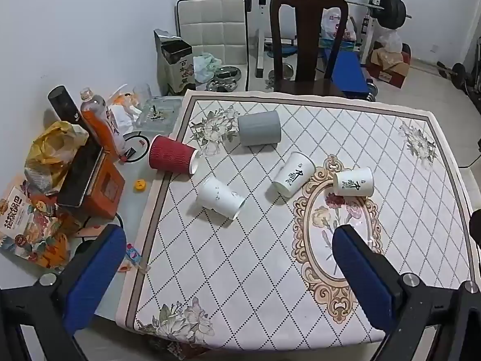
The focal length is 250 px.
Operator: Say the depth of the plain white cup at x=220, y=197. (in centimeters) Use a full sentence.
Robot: The range from the camera to the plain white cup at x=220, y=197 is 51.4cm.
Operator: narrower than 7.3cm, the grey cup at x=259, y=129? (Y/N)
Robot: N
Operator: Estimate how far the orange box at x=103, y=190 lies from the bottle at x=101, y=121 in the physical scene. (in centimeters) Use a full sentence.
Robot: Between the bottle at x=101, y=121 and the orange box at x=103, y=190, the distance is 17.5cm.
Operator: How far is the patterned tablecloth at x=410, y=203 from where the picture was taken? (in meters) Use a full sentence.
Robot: The depth of the patterned tablecloth at x=410, y=203 is 0.517m.
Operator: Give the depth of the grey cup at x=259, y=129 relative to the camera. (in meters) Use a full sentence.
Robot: The camera sees the grey cup at x=259, y=129 at a depth of 0.614m.
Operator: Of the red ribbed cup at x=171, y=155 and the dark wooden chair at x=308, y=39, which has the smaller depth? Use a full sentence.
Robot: Checking the red ribbed cup at x=171, y=155 against the dark wooden chair at x=308, y=39, the one with less depth is the red ribbed cup.
